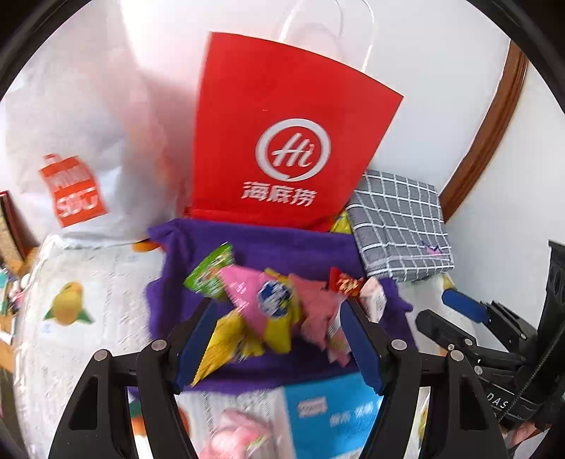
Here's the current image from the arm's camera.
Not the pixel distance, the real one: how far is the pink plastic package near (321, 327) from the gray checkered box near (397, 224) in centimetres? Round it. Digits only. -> 30
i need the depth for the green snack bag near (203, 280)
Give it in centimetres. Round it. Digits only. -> 24
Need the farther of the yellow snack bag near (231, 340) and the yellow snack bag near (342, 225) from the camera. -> yellow snack bag near (342, 225)
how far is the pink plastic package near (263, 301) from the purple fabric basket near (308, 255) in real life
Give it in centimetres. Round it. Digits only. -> 15
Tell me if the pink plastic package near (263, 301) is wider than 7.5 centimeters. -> no
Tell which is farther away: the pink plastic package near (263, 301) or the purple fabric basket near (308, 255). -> purple fabric basket
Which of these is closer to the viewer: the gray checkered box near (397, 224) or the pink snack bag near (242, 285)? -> pink snack bag
